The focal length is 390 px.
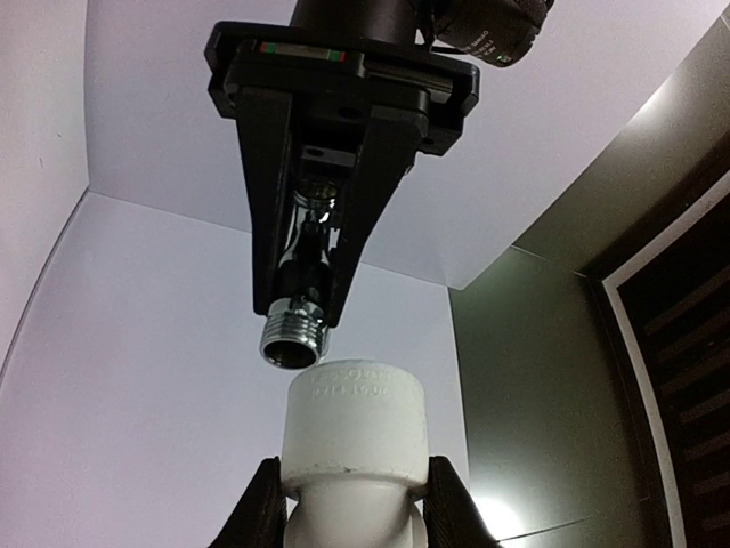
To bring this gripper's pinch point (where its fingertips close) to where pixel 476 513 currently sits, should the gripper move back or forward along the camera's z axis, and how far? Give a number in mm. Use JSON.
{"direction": "back", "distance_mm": 28}

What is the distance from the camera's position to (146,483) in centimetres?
50.8

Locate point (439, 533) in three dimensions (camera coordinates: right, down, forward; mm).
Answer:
(18, 56, 71)

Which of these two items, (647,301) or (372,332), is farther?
(647,301)

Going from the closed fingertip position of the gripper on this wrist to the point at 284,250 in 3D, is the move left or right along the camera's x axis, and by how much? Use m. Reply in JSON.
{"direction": "left", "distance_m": 0.028}

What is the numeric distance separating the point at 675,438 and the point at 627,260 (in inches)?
32.04

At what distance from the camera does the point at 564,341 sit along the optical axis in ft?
4.07

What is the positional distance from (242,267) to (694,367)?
168.3 centimetres

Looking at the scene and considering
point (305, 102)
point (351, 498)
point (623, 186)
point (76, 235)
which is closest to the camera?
point (351, 498)

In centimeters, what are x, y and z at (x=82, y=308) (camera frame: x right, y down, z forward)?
(-51.1, 6.4, 61.0)

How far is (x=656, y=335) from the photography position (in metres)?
1.33

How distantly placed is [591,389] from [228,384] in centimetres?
118.8

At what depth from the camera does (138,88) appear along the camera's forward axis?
0.56 m

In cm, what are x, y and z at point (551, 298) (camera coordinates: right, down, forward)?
(72.6, 8.9, 134.5)

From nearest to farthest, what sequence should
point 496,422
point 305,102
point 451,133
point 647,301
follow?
point 305,102, point 451,133, point 496,422, point 647,301

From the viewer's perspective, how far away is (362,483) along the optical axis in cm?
7.6

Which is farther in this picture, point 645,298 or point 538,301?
point 645,298

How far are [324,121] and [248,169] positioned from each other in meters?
0.04

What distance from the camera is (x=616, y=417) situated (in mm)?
1165

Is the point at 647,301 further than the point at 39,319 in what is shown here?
Yes

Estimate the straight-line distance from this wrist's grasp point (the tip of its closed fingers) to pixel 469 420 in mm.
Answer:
877

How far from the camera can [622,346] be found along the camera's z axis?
138.9cm

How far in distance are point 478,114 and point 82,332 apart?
2.638 ft

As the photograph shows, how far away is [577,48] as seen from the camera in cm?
50.2

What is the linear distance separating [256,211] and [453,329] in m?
0.95

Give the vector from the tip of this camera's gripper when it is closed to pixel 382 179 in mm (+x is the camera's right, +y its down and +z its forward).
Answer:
(6, -81, 29)

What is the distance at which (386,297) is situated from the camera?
3.113 ft
